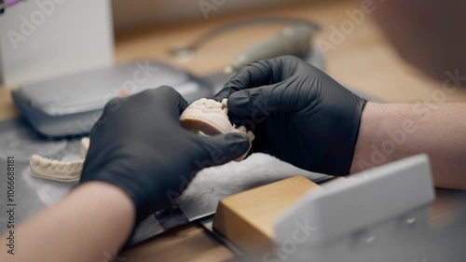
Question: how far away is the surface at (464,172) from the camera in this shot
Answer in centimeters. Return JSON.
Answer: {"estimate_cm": 79.4}

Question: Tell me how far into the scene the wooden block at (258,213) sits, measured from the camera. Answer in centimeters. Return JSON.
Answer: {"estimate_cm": 70.4}

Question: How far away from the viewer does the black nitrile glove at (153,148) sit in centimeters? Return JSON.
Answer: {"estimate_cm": 71.5}

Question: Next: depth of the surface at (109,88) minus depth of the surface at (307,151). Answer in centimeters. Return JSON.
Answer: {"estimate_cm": 17.7}

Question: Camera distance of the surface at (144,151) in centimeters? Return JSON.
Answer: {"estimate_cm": 71.1}

